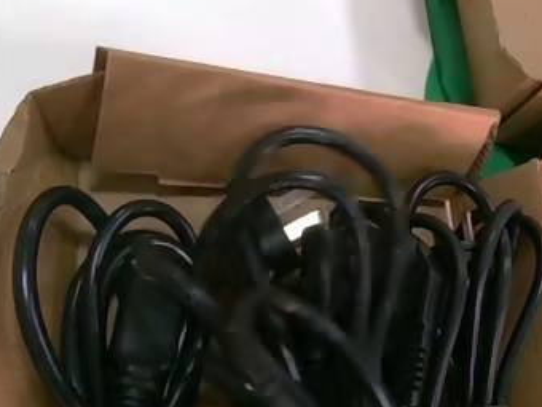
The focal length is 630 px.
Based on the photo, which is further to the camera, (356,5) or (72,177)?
(356,5)

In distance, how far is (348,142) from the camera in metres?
0.256

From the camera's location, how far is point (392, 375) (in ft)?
0.771

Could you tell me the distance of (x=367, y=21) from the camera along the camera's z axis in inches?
13.85

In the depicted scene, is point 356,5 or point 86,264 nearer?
point 86,264

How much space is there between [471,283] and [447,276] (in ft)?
0.041

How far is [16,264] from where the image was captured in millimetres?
208

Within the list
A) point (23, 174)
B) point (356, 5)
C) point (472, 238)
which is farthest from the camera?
point (356, 5)

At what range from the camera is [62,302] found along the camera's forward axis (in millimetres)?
238

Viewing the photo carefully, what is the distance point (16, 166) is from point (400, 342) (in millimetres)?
150

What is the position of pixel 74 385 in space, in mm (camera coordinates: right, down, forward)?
(-66, 61, 213)

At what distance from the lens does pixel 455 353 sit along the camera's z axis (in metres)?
0.245

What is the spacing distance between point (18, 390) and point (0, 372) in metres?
0.010

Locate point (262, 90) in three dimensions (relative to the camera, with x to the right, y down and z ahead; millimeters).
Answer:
(-3, -42, 238)

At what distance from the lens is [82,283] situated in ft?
0.748

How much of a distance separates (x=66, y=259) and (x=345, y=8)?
205mm

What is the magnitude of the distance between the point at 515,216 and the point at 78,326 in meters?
0.183

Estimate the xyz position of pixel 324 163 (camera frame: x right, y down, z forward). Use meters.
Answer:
(0.023, -0.017, 0.271)

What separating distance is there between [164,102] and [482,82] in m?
0.177

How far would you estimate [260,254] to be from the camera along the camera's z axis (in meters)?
0.223

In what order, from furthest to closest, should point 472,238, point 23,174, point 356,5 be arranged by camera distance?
point 356,5, point 472,238, point 23,174

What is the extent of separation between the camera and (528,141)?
332 mm

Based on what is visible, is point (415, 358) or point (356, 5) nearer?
point (415, 358)
